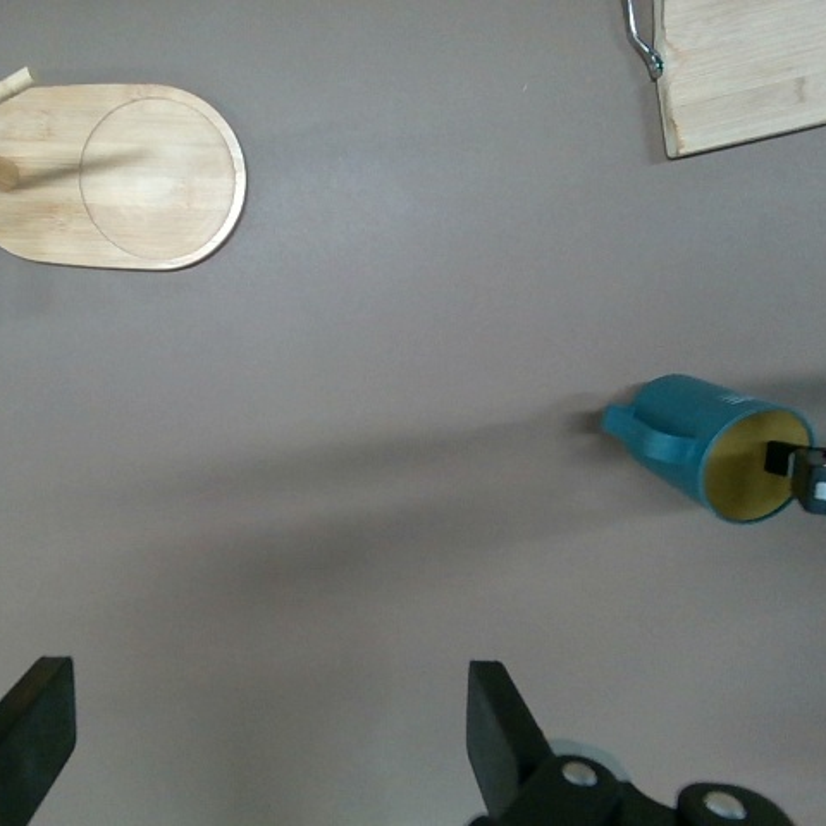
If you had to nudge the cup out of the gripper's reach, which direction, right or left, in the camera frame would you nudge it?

right

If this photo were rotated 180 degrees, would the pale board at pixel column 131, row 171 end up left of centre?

no

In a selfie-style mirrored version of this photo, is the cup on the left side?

yes

